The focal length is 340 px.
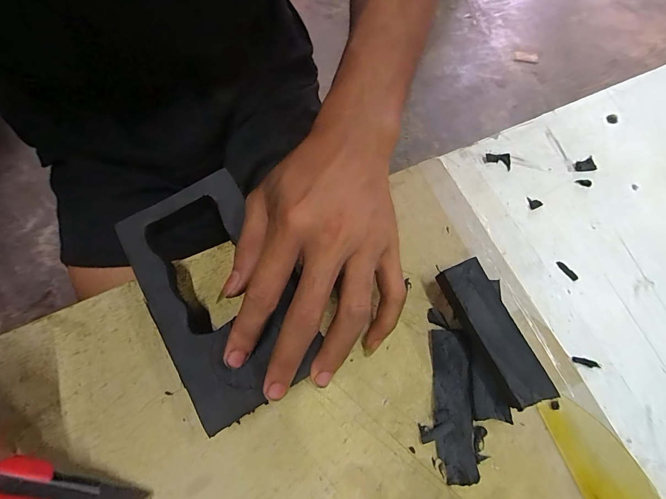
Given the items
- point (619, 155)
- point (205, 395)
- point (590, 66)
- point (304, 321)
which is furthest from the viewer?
point (590, 66)

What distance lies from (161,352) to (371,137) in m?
0.19

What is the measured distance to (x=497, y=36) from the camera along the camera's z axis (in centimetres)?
126.5

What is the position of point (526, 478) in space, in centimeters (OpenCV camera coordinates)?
(10.8, 12.8, 18.9)

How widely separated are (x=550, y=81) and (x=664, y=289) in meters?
1.33

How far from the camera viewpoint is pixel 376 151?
8.52 inches

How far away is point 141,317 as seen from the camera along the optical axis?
21.9cm

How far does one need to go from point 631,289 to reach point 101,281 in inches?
17.20

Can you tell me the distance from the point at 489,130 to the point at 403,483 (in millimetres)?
1171

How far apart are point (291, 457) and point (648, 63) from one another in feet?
4.86

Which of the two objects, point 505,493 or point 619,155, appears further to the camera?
point 619,155

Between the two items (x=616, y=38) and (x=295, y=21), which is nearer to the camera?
(x=295, y=21)

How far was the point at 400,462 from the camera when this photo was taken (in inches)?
7.63

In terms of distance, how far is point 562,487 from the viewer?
18.7cm

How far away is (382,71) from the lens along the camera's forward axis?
232 millimetres

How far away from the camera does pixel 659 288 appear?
22.5 centimetres

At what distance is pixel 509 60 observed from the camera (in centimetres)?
121.5

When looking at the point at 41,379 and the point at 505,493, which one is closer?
the point at 505,493

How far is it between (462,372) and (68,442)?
237 millimetres

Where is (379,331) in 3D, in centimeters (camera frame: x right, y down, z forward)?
(2.8, 4.9, 20.0)

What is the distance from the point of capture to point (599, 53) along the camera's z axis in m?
1.19

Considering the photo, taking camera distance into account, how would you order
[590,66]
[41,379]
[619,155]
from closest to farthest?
[41,379]
[619,155]
[590,66]

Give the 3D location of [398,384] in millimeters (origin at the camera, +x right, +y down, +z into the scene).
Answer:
(40, 83, 206)
